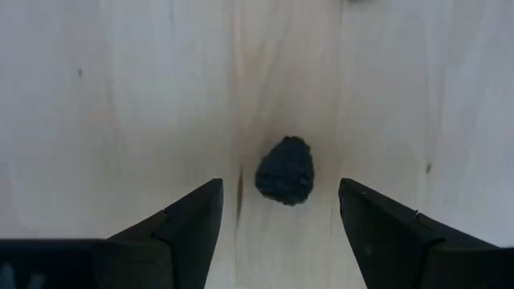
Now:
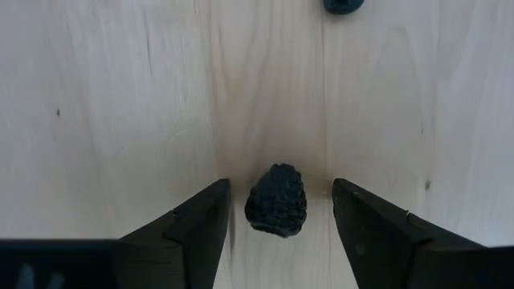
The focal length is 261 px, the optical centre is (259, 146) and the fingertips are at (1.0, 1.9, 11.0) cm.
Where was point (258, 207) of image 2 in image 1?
[267, 176]
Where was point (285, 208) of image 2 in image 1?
[294, 176]
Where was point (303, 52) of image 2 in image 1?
[321, 32]
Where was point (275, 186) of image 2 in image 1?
[285, 157]
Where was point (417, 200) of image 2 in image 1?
[417, 181]
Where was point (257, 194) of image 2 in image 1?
[267, 164]
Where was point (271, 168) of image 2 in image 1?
[282, 140]
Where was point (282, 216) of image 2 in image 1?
[291, 183]
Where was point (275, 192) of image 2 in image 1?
[284, 163]
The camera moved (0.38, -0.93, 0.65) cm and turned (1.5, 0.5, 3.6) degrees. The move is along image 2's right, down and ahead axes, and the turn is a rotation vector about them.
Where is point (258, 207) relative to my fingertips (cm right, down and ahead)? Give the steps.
Same point in image 1: (267, 176)
Lens distortion: small
Corrected for the turn = (267, 176) rotated by (-1.5, -0.5, -3.6) degrees = (267, 182)
Disparity in y = 182 − 207 = -25 px
Pixels from centre = 182 − 146 = 36 px
Depth = (focal length × move down − pixels from centre × move ahead) ÷ disparity = (261 × (-0.93) − 36 × 0.65) ÷ (-25) = (-242.73 − 23.4) ÷ (-25) = -266.13 ÷ (-25) = 10.6 cm
Right of the camera = (x − centre x) × depth ÷ focal length = (258 − 259) × 10.6 ÷ 261 = 0.0 cm
Down from the camera = (y − centre y) × depth ÷ focal length = (207 − 146) × 10.6 ÷ 261 = 2.5 cm
Offset = (right, down, depth) − fingertips = (0.0, 2.5, 10.6) − (1.0, 1.9, 11.0) = (-1.0, 0.6, -0.4) cm
Would closing now pinch that exact spot? yes
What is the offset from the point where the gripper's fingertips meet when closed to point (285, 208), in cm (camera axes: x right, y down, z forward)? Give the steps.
Same point in image 1: (294, 176)
Lens distortion: small
Corrected for the turn = (294, 176) rotated by (-1.5, -0.5, -3.6) degrees = (294, 181)
Disparity in y = 181 − 208 = -27 px
Pixels from centre = 181 − 146 = 35 px
Depth = (focal length × move down − pixels from centre × move ahead) ÷ disparity = (261 × (-0.93) − 35 × 0.65) ÷ (-27) = (-242.73 − 22.75) ÷ (-27) = -265.48 ÷ (-27) = 9.8 cm
Right of the camera = (x − centre x) × depth ÷ focal length = (285 − 259) × 9.8 ÷ 261 = 1.0 cm
Down from the camera = (y − centre y) × depth ÷ focal length = (208 − 146) × 9.8 ÷ 261 = 2.3 cm
Offset = (right, down, depth) − fingertips = (1.0, 2.3, 9.8) − (1.0, 1.9, 11.0) = (0.0, 0.4, -1.2) cm
Would closing now pinch that exact spot? yes
